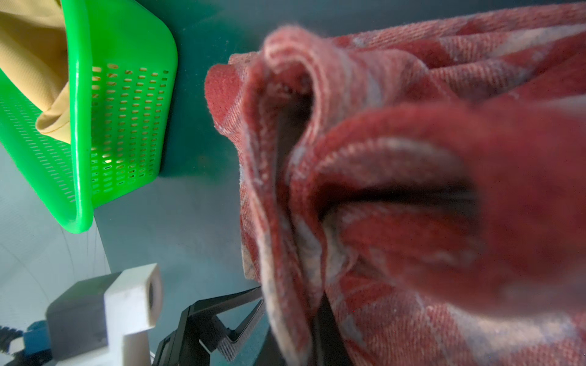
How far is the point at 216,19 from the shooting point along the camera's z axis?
0.650 ft

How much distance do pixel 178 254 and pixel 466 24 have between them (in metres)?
0.405

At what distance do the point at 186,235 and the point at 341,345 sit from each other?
1.007ft

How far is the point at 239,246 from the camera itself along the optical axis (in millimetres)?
251

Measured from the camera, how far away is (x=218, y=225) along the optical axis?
0.861 ft

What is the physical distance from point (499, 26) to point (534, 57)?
0.023 metres

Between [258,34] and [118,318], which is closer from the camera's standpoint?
[118,318]

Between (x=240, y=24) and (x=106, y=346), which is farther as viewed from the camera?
(x=240, y=24)

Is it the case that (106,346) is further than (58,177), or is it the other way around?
(58,177)

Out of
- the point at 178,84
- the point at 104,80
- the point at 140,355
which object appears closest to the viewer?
the point at 140,355

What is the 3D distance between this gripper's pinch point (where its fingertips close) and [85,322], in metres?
0.117

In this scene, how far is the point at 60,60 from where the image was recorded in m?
0.173

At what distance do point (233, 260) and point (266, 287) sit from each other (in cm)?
22.3

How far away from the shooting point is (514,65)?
0.292ft

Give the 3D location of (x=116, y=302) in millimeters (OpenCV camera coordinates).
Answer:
(-102, 65, 114)

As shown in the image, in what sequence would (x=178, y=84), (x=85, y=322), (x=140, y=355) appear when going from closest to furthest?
(x=85, y=322) < (x=140, y=355) < (x=178, y=84)

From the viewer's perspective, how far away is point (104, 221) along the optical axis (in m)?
0.464

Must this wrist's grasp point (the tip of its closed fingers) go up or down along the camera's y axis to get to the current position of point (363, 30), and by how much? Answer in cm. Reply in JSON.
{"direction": "up", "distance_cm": 14.4}

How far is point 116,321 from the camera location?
115mm

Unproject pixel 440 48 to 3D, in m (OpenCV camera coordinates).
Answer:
(0.070, -0.060, 0.102)

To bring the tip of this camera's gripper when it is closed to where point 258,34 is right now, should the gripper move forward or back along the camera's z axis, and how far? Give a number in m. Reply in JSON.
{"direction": "forward", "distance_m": 0.086}

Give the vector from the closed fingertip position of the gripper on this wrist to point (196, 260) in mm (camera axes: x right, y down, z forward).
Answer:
(-154, 66, 213)

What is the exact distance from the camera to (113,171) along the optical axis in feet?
0.745

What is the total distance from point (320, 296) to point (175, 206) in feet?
0.982

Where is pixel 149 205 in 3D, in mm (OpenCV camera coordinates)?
(-252, 44, 343)

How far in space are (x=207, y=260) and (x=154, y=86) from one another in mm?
216

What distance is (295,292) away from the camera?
0.068 meters
